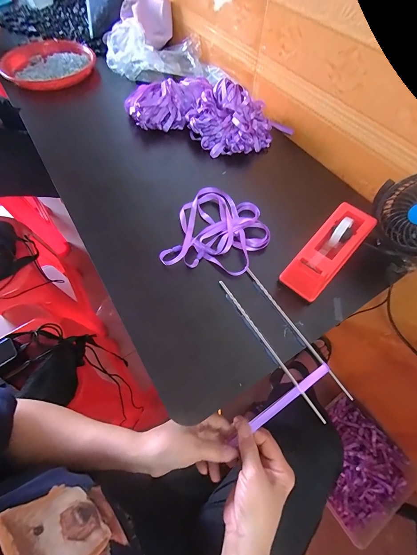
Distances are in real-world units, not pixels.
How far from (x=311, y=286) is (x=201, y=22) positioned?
0.901 metres

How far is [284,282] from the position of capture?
0.394 meters

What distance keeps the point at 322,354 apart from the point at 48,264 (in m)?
1.198

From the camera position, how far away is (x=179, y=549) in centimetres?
37.5

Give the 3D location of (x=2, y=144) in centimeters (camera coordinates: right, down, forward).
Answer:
(-66.1, -42.8, 84.5)

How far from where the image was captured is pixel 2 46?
2.646ft

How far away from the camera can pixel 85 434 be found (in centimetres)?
33.3

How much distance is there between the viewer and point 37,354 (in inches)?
23.32

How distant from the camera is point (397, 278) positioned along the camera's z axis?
41.8 cm

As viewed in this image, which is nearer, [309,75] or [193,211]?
[193,211]

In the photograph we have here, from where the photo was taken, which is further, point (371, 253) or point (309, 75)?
point (309, 75)

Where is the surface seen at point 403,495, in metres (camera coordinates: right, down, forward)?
(0.573, 0.642, 0.772)

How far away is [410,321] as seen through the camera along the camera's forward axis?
0.565 m

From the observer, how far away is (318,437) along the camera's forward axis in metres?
0.414

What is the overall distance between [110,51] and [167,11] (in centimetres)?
21.2

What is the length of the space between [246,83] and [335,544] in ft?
5.048

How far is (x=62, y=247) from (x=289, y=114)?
1.254 meters

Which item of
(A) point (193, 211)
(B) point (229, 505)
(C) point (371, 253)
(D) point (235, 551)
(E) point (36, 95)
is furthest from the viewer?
(E) point (36, 95)

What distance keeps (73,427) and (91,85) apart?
0.859 metres

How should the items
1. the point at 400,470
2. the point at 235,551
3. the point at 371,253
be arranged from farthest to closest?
the point at 400,470
the point at 371,253
the point at 235,551

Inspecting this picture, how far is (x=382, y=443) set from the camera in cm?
83.1

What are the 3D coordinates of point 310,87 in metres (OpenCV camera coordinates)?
(0.213, -0.395, 0.546)

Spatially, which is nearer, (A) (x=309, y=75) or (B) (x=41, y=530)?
(B) (x=41, y=530)
